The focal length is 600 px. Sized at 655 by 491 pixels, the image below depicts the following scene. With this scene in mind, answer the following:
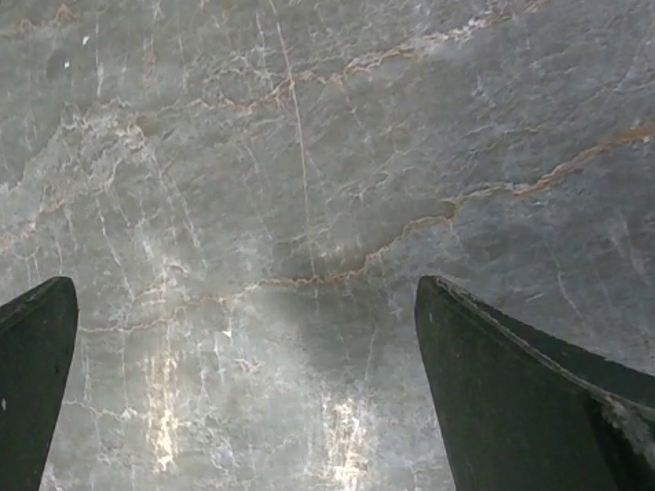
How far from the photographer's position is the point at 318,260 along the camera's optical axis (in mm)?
186

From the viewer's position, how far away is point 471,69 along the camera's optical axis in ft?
0.551

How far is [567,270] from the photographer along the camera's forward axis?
0.160 m

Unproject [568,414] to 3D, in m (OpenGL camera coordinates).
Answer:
(0.031, -0.022, -0.083)

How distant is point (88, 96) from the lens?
22.4cm

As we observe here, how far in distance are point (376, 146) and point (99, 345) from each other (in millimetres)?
130

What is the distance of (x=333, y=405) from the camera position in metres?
0.184

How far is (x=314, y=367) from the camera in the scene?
187mm

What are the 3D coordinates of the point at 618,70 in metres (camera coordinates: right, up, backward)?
(0.071, 0.043, -0.155)

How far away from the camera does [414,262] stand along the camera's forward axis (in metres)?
0.175

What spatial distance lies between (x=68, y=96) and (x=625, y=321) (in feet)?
0.679

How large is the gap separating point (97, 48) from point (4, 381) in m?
0.163

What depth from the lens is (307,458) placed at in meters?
0.188

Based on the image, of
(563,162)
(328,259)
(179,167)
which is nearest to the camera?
(563,162)

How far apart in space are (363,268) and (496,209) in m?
0.041

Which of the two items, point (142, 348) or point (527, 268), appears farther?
point (142, 348)

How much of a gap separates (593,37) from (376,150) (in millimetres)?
62

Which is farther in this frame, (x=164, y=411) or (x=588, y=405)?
(x=164, y=411)

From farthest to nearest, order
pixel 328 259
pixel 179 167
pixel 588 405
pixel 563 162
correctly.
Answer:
pixel 179 167 → pixel 328 259 → pixel 563 162 → pixel 588 405

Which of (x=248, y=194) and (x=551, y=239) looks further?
(x=248, y=194)

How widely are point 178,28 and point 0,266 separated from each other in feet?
0.429

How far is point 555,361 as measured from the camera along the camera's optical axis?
9.6 cm

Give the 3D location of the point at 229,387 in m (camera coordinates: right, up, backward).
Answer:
(-0.033, -0.047, -0.199)
